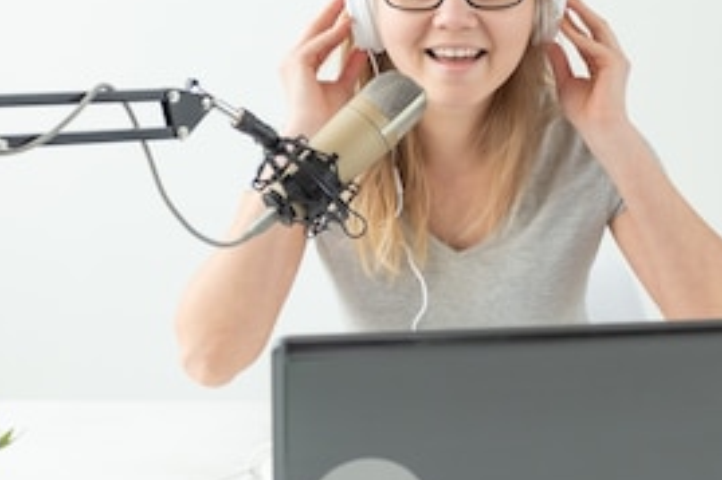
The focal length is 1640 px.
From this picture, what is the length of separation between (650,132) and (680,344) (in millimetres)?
1909

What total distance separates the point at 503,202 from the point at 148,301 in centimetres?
130

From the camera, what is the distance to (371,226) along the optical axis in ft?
6.28

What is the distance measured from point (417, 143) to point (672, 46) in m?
1.15

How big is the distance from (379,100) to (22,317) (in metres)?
1.97

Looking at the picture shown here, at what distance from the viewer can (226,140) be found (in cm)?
305

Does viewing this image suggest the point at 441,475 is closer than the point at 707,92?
Yes

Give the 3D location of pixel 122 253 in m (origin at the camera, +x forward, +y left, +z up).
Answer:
(3.08, 0.45, -0.02)

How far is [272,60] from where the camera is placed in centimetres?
300

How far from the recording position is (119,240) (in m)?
3.08

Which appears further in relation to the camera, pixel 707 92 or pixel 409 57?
pixel 707 92

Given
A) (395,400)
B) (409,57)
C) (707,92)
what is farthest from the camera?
(707,92)

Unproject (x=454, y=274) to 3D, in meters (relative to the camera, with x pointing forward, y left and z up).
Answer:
(1.92, -0.11, -0.04)

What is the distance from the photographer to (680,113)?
2984mm

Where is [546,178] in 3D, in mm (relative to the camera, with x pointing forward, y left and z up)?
(1978, -225, 75)

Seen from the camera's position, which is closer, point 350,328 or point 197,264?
point 350,328

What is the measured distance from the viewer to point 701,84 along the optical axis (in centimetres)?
297

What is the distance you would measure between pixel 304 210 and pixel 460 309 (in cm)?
71

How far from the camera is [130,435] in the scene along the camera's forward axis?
1700 millimetres

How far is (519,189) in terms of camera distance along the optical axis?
1949 millimetres

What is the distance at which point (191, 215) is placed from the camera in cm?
308

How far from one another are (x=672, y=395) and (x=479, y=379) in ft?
0.45

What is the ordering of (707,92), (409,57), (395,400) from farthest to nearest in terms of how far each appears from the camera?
(707,92) → (409,57) → (395,400)
